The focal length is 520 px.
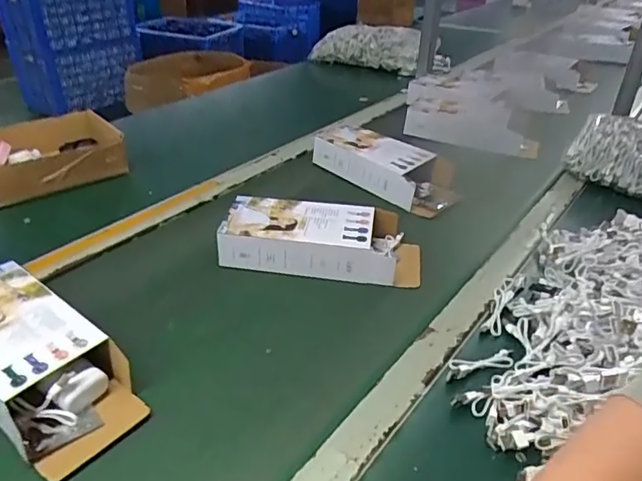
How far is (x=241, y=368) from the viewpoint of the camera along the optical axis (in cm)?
53.2

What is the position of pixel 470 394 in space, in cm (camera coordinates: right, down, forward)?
(13.7, 14.1, 47.4)

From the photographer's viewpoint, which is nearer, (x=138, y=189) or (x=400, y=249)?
(x=400, y=249)

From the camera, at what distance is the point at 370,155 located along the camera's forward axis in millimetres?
828

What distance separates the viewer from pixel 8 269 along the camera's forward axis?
568 mm

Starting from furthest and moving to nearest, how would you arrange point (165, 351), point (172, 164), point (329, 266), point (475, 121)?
point (172, 164) > point (475, 121) > point (329, 266) > point (165, 351)

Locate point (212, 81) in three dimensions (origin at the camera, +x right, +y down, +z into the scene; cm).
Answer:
(-49.0, -72.1, 234.0)

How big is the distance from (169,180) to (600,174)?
1230 mm

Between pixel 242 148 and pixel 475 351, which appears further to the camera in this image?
pixel 242 148

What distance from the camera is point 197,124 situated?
1474 millimetres

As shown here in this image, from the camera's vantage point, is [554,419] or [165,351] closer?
[554,419]

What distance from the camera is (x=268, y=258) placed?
64.3cm

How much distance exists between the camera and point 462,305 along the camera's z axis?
600mm

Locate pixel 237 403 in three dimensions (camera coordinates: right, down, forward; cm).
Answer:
(-8.1, 15.9, 50.3)

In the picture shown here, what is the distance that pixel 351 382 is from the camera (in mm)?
548

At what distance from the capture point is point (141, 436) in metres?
0.458

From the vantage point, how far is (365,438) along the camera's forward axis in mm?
455

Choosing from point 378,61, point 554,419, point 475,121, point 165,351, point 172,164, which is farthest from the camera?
point 172,164

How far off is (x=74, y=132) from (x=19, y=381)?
62.9cm

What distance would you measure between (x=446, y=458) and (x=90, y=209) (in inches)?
28.38

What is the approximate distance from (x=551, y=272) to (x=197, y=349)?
42.4 cm

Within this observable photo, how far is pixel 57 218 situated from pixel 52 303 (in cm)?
42.0

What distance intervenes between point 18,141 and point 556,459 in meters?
1.006
